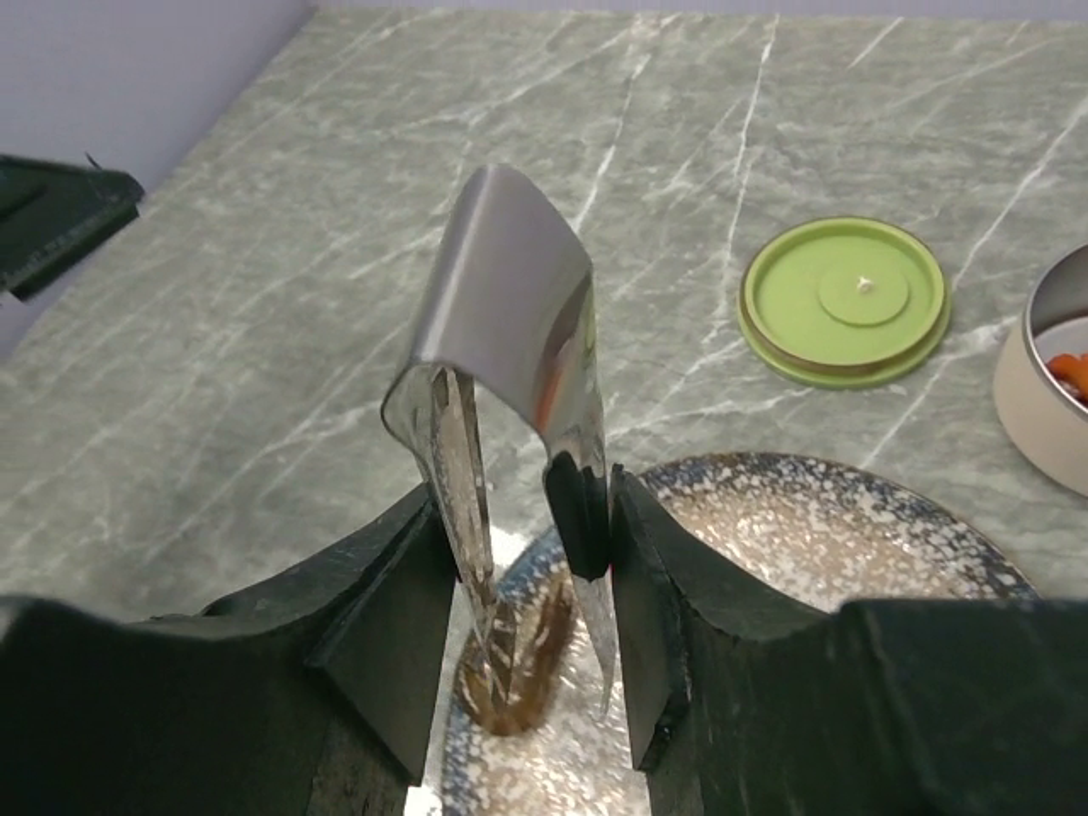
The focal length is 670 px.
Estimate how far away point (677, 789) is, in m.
0.076
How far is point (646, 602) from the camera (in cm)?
8.7
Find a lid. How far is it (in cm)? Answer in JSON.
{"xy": [844, 298], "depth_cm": 37.7}
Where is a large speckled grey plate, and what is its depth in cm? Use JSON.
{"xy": [833, 534], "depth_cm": 31.8}
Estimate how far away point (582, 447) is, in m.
0.122
